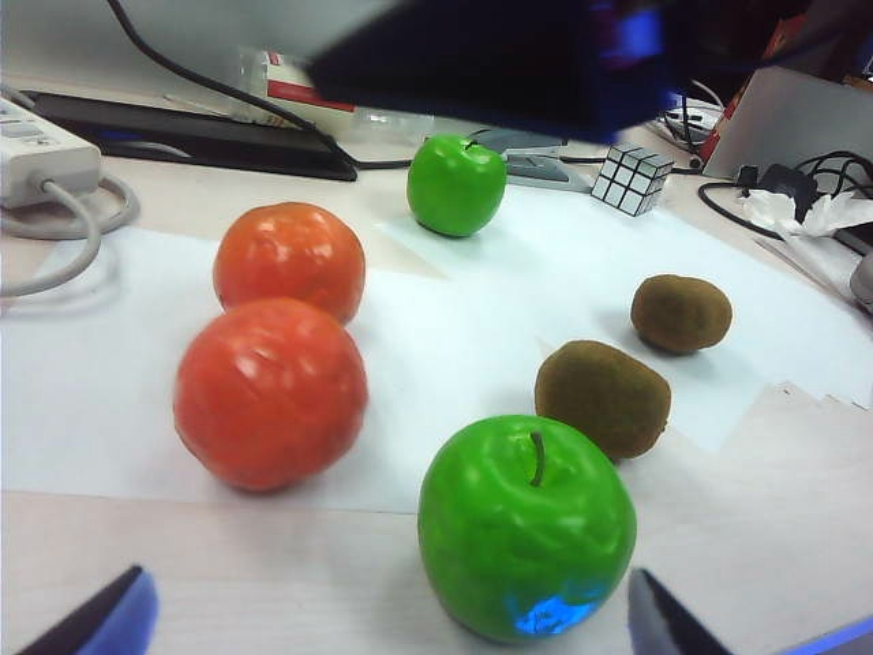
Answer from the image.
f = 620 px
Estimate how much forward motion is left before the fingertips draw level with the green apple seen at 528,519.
Roughly 8.5 cm.
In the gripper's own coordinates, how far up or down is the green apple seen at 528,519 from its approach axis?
Down 7.5 cm.
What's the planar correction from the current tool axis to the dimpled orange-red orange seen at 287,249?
Left 7.2 cm, then down 3.4 cm.
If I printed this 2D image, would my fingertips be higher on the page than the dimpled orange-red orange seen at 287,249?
No.
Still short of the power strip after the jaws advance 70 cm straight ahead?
No.
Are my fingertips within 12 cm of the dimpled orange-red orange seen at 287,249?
No.
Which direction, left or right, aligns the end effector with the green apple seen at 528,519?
Right.
